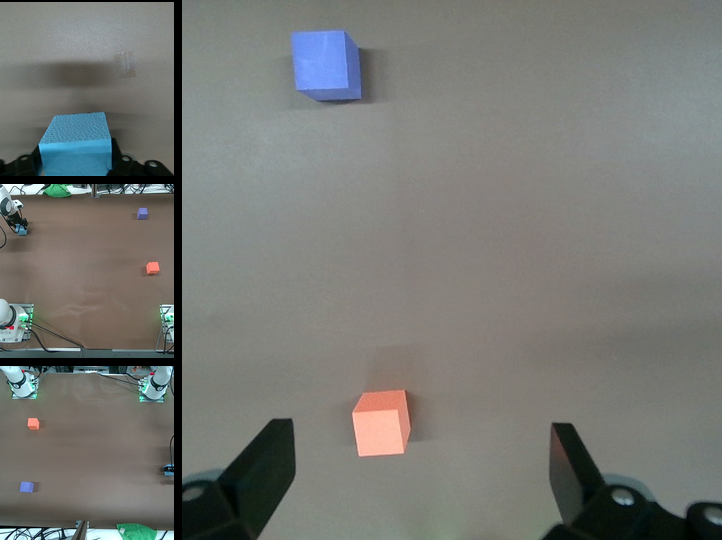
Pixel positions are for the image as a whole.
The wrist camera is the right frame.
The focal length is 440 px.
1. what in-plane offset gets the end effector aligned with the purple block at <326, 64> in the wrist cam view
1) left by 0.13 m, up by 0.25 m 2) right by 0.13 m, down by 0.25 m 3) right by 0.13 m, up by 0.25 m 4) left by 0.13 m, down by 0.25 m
1)
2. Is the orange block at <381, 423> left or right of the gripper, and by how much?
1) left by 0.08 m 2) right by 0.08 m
1)
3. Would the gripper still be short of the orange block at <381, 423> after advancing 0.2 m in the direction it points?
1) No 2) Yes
2)
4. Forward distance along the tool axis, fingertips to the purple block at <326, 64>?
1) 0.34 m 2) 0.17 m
1)
